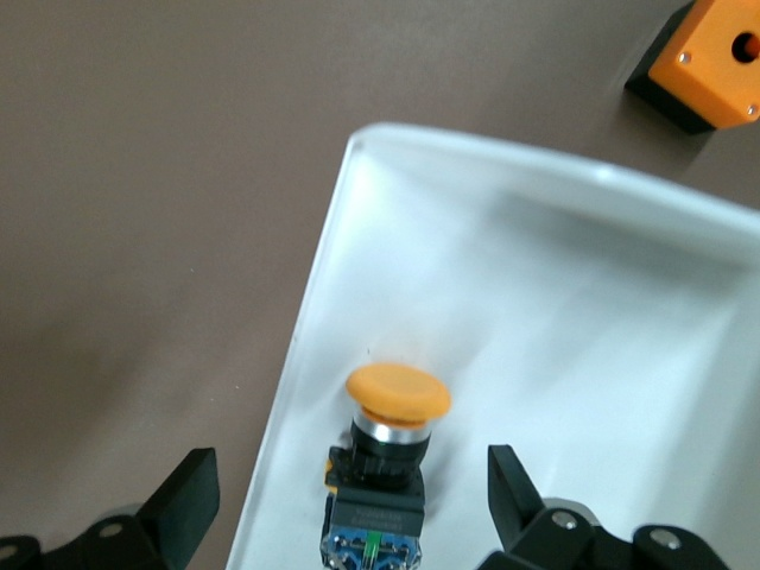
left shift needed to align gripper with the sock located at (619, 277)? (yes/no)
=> sock not found
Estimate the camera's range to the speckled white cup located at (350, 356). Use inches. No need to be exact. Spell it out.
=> no speckled white cup in this image
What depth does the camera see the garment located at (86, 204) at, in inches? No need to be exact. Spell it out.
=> not in frame
Where in the image can you see a button?
=> (397, 429)
